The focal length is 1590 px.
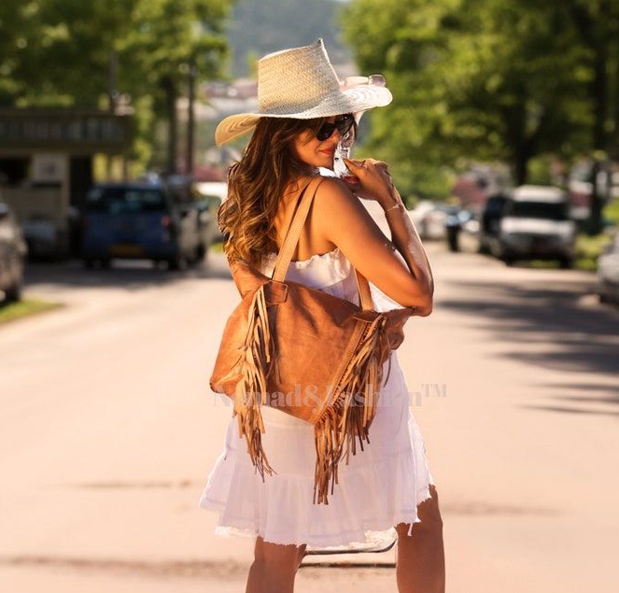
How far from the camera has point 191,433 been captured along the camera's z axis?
10.0 metres

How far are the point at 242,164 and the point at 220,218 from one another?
0.16m

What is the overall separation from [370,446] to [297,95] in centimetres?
89

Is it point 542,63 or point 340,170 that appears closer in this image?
point 340,170

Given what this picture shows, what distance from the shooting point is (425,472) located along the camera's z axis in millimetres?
4094

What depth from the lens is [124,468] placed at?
863 cm

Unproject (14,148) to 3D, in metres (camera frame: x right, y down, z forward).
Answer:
(-7.53, -3.76, 40.63)

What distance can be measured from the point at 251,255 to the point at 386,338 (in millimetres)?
404

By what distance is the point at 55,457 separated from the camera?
356 inches

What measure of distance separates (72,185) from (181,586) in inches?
1472

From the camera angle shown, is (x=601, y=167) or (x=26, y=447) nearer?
(x=26, y=447)

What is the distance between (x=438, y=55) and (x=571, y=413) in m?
46.7

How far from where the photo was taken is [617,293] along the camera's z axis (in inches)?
983

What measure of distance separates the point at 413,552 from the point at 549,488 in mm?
4115

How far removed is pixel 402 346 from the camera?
1671cm

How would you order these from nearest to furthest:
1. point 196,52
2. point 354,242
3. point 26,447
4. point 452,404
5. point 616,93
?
point 354,242, point 26,447, point 452,404, point 616,93, point 196,52

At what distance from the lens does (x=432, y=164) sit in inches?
2783

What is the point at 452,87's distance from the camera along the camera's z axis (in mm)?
56899

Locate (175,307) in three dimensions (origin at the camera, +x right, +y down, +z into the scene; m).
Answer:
(-1.94, 0.16, 23.10)

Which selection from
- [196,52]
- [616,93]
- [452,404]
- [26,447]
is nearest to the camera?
[26,447]

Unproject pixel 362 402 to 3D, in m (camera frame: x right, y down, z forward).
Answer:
(0.13, 0.26, 3.90)

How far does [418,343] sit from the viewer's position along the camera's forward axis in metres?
17.4

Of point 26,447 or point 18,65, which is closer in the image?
point 26,447
